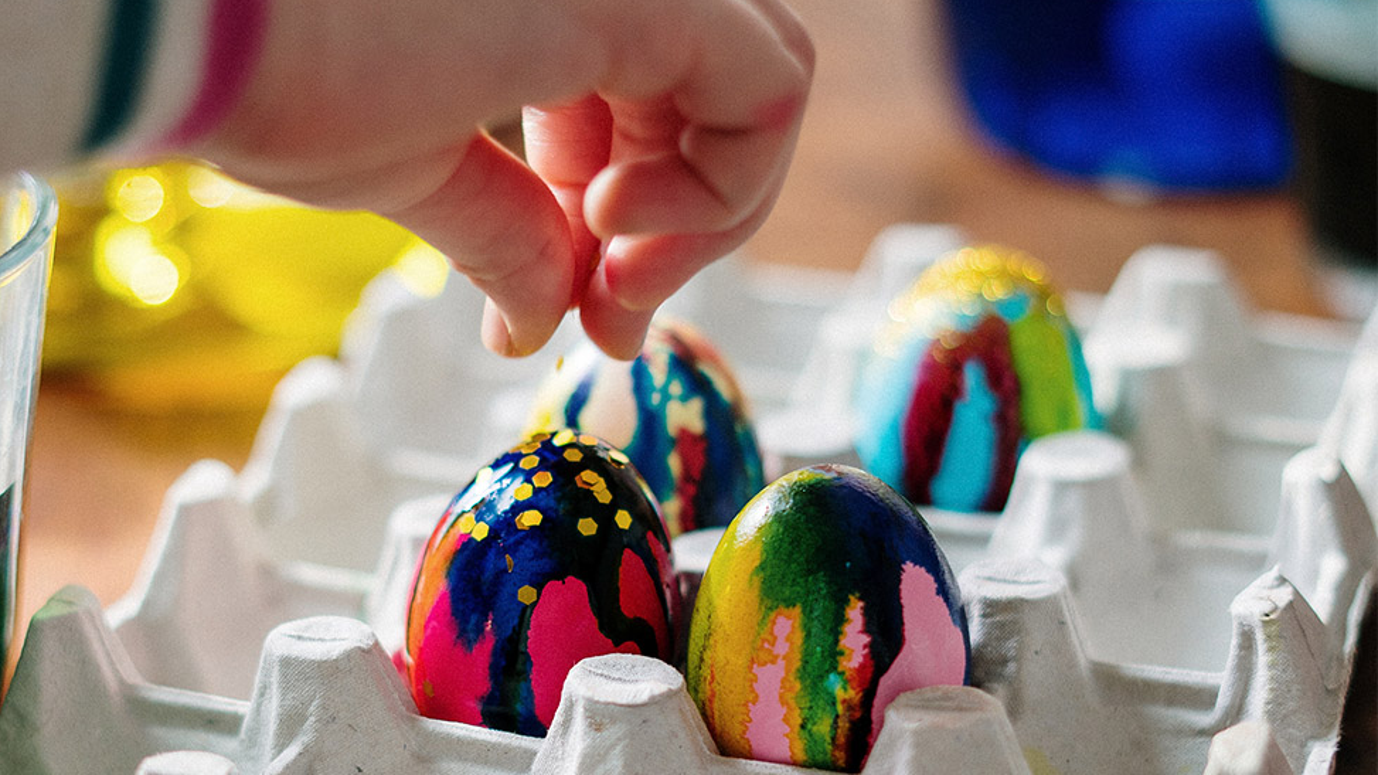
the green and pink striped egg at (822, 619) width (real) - 4 cm
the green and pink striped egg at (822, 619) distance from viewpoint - 39 cm
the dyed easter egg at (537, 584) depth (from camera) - 41 cm
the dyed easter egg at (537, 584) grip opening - 4 cm
